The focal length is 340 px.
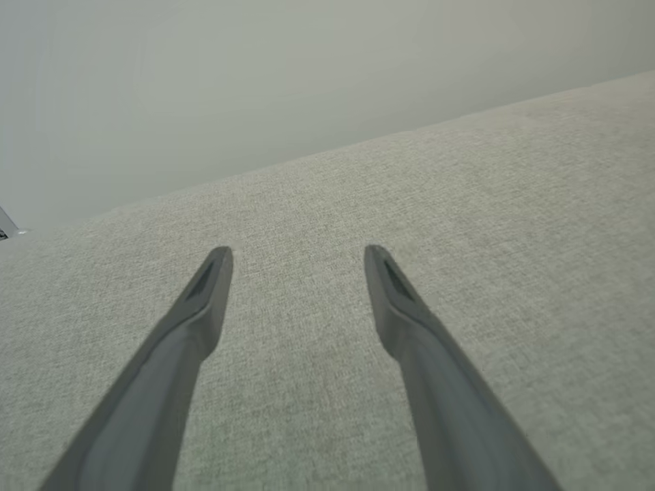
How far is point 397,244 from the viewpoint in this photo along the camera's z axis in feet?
0.592

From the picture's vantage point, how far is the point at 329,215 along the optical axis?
0.689 ft

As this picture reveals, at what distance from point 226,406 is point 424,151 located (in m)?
0.230

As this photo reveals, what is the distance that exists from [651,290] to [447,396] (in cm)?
13.1

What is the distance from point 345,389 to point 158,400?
7.7 centimetres

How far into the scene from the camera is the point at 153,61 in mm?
406

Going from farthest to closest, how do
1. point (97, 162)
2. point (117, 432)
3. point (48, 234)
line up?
1. point (97, 162)
2. point (48, 234)
3. point (117, 432)

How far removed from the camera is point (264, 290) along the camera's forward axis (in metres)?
0.165

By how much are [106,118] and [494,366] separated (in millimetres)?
537

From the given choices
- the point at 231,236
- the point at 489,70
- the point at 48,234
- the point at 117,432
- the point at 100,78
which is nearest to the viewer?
the point at 117,432

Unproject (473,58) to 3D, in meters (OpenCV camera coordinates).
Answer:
(0.213, -0.275, 0.501)

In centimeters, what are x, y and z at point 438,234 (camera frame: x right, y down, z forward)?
(5.7, -0.6, 18.2)

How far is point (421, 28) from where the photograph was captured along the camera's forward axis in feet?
1.509

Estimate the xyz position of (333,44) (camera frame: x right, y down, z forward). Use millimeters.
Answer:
(9, -274, 445)

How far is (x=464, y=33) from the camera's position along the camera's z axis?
1.565ft

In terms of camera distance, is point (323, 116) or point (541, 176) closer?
point (541, 176)

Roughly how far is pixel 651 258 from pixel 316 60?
16.78 inches

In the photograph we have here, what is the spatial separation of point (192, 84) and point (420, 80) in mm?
332

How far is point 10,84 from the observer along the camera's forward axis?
37.9 centimetres

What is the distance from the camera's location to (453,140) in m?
0.281

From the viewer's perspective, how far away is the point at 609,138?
24.5cm

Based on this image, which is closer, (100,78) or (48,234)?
(48,234)

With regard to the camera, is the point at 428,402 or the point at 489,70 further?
the point at 489,70
